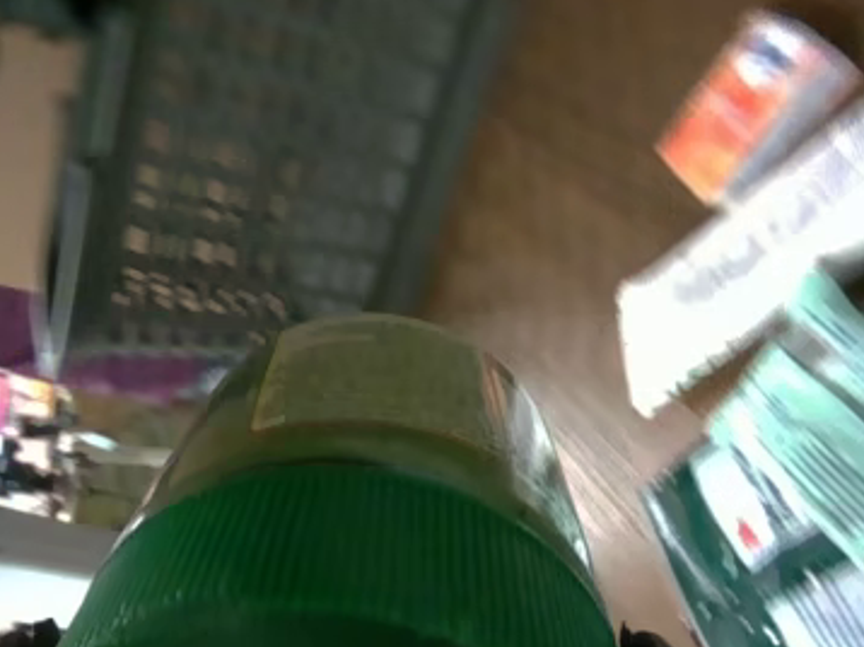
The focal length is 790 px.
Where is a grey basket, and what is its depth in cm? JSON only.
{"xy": [278, 105], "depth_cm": 54.4}
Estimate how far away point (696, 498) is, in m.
0.378
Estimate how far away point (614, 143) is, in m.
0.469
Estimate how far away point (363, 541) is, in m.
0.082
